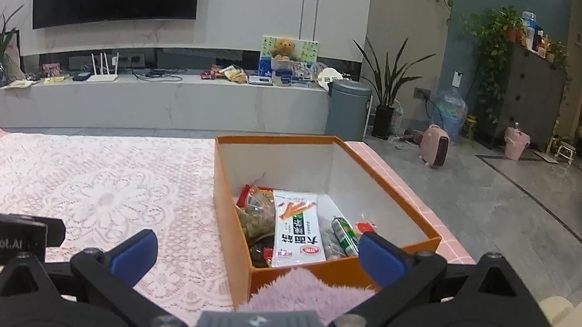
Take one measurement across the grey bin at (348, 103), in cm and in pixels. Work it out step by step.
Real size: about 23.1 cm
Edges: (329, 107), (367, 113)
Apparent size = sqrt((367 - 329)^2 + (113 - 107)^2) = 38 px
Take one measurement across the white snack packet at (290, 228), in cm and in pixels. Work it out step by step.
Real size: about 5.5 cm
Edges: (275, 228), (319, 229)
Apparent size = sqrt((319 - 275)^2 + (229 - 228)^2) = 44 px
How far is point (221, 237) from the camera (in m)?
0.423
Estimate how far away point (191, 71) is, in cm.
207.3
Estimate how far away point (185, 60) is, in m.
2.050
